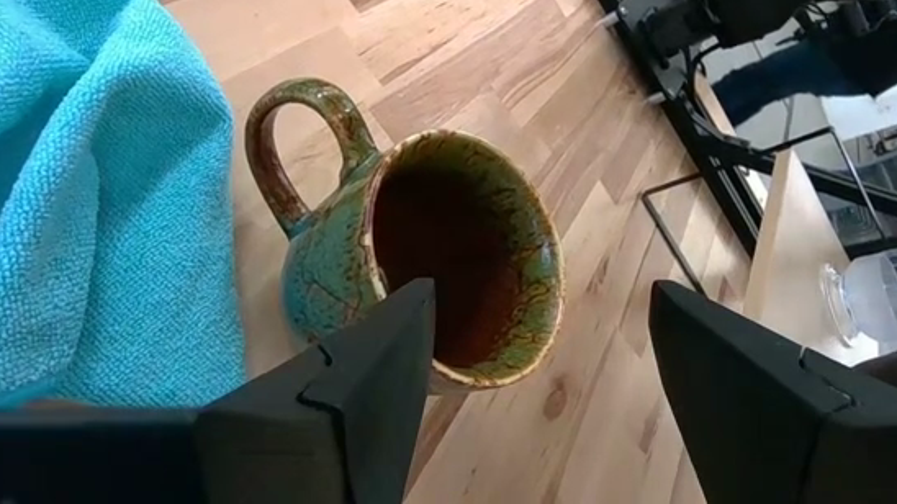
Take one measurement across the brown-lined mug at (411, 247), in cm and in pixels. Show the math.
True size ≈ 14.1 cm
Edge pixels: (262, 192), (562, 303)
Apparent size = √((562 - 262)² + (303 - 192)²) = 320 px
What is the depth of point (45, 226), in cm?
17.5
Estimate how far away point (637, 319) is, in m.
0.484
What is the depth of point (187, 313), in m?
0.211
